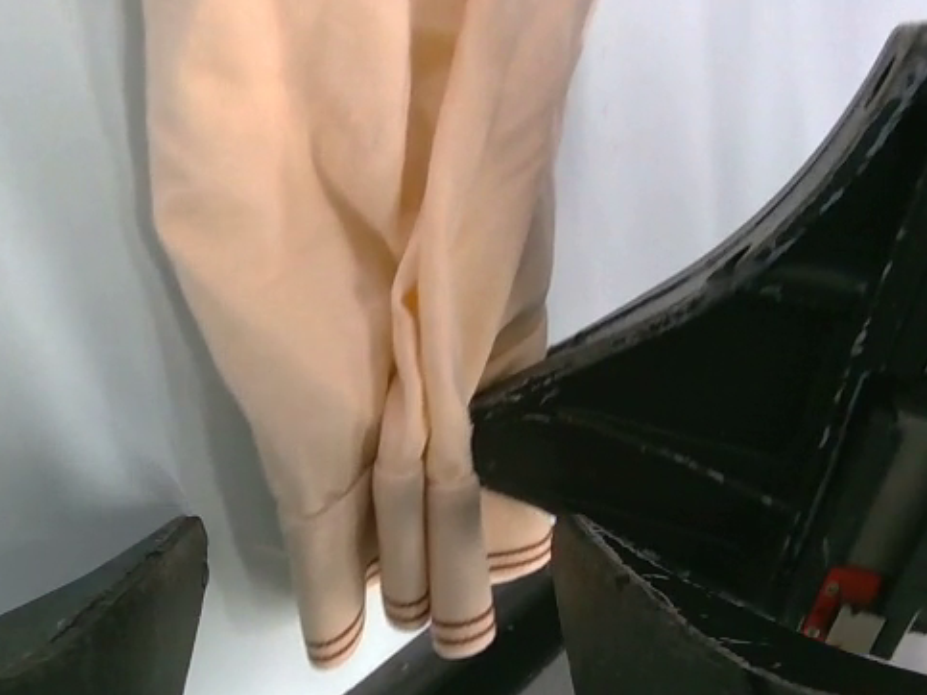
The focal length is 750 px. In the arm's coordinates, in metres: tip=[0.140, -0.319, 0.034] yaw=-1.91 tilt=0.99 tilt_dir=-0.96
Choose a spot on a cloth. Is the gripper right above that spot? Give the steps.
Cloth: pixel (354, 131)
Spot straight below the gripper: (351, 526)
Gap right in the image: about -0.004 m
Gap up in the image: about 0.076 m
Image right, in the arm's axes = (cos(yaw), sin(yaw)) = (cos(-1.91), sin(-1.91)) = (-0.333, -0.943)
Image up, in the arm's axes = (-sin(yaw), cos(yaw)) = (0.943, -0.333)
Move = gap right * image right + gap up * image up = -0.004 * (-0.333, -0.943) + 0.076 * (0.943, -0.333) = (0.073, -0.022) m
Target = tip + move = (0.140, -0.319) + (0.073, -0.022) = (0.213, -0.341) m
Length of the move = sqrt(0.073^2 + (-0.022)^2) = 0.076 m
Lined up (within 0.02 m)? 0.076 >= 0.02, so no
